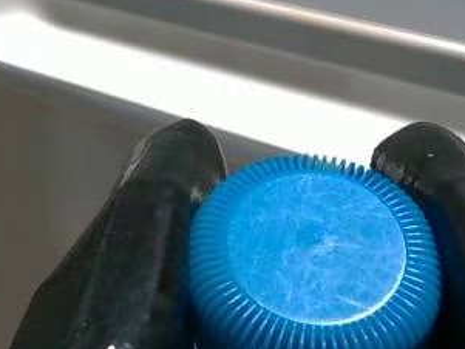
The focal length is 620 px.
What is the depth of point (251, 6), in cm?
18.4
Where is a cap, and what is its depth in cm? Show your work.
Pixel: (314, 284)
Edge pixels: (190, 295), (439, 295)
Apparent span = 439 - 190 = 249 px
True span ≈ 2.7 cm
Depth = focal length · true span / apparent span = 620 · 2.7 / 249 = 6.7 cm
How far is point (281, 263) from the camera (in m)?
0.068
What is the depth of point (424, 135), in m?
0.089
